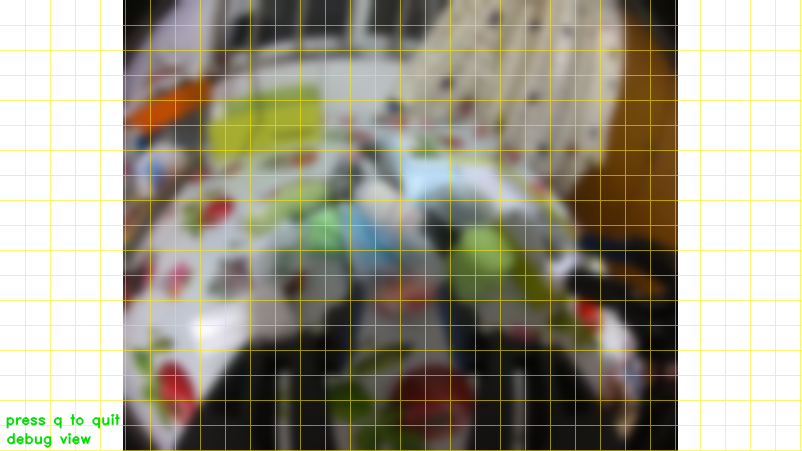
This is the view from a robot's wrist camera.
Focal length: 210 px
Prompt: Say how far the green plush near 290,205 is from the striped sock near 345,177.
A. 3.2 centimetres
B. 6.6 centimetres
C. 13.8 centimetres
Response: B

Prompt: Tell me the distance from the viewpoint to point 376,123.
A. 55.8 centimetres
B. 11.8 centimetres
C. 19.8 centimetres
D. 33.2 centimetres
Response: A

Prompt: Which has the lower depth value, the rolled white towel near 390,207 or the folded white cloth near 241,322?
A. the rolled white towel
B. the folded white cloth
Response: B

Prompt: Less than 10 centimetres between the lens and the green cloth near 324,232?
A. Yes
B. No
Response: B

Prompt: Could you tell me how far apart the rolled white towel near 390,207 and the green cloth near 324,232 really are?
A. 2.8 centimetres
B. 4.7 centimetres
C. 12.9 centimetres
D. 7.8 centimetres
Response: D

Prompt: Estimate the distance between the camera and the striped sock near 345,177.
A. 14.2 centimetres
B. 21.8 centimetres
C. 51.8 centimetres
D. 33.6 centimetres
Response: B

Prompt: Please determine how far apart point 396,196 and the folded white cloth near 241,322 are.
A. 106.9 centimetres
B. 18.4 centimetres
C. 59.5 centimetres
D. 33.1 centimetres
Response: B

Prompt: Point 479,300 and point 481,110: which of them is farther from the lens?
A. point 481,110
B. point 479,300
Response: A

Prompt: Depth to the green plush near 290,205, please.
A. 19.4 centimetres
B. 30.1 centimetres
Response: A

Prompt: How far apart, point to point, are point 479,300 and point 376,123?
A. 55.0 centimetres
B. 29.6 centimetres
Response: A

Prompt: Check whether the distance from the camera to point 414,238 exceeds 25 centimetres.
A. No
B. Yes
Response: A

